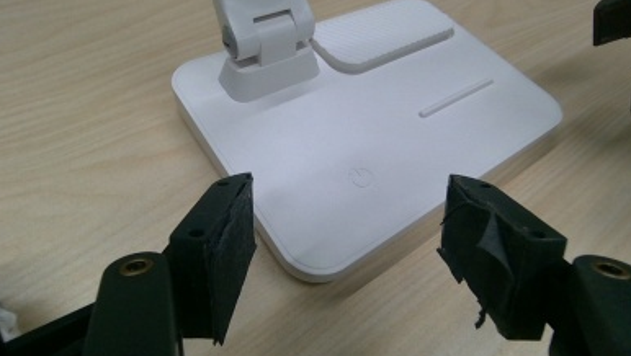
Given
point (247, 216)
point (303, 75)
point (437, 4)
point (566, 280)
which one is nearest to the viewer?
point (566, 280)

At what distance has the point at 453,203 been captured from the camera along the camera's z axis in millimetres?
88

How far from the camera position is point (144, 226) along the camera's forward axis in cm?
13.6

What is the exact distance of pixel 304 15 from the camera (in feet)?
0.500

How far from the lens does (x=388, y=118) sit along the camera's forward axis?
16.4 cm

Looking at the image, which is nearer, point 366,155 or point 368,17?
point 366,155

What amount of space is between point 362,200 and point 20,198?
133 mm

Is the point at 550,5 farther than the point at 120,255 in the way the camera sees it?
Yes

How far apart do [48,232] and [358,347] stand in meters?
0.120

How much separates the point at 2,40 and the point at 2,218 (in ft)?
0.389

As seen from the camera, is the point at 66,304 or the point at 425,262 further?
the point at 425,262

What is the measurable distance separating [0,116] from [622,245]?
0.927 ft

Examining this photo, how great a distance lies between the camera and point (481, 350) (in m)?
0.121

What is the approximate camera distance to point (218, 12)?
0.143m

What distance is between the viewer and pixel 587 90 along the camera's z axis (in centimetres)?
22.0

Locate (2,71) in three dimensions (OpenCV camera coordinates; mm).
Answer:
(-156, -53, 177)

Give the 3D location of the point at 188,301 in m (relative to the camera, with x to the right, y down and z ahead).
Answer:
(-0.025, 0.024, 0.070)

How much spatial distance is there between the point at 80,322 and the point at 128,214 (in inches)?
3.28

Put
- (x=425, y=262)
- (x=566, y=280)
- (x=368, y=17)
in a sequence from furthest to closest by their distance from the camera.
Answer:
1. (x=368, y=17)
2. (x=425, y=262)
3. (x=566, y=280)

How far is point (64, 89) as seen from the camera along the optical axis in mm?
175

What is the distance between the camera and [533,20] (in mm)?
268

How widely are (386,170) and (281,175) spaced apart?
43 mm

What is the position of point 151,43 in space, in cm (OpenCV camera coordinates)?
(-9.4, -7.7, 20.3)
